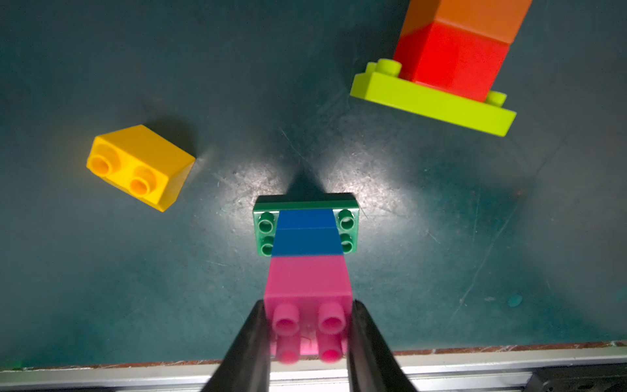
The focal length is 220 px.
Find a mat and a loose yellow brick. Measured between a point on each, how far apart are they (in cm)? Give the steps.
Mat: at (101, 271), depth ≈ 14.3 cm
Loose yellow brick: at (142, 162), depth ≈ 8.8 cm
Difference across the image ≈ 9.2 cm
Depth difference = 14.3 - 8.8 = 5.5 cm
Total distance = sqrt(difference across the image^2 + depth difference^2) = sqrt(9.2^2 + 5.5^2) = 10.7 cm
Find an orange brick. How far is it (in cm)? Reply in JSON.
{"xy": [475, 16], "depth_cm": 6.8}
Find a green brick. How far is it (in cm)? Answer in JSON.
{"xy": [305, 203], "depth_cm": 12.0}
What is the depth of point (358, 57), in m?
0.093
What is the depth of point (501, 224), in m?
0.127
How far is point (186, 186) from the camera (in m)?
0.118
